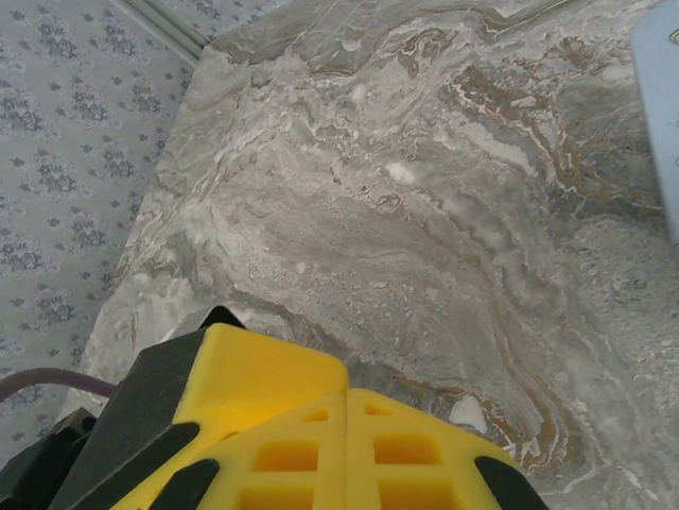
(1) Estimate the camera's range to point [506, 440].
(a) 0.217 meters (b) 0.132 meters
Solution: a
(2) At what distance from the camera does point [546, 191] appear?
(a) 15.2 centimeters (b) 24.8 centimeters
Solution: b
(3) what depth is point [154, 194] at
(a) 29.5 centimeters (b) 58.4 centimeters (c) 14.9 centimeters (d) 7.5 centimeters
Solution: b
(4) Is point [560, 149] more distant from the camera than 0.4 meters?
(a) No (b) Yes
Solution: a
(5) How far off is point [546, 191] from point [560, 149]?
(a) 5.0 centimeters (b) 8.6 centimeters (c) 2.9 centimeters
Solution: c
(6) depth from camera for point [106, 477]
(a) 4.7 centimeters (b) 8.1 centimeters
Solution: b
